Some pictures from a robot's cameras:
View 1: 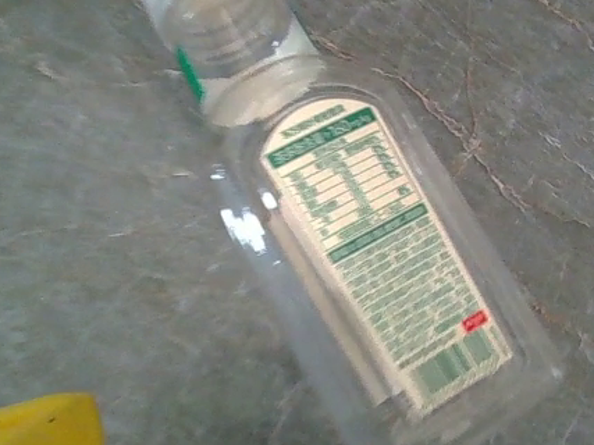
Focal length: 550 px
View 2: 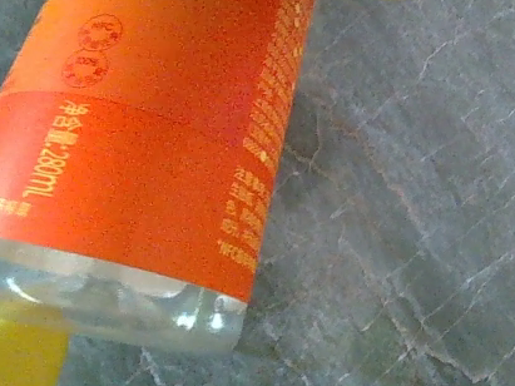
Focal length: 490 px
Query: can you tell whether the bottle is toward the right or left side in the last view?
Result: Left
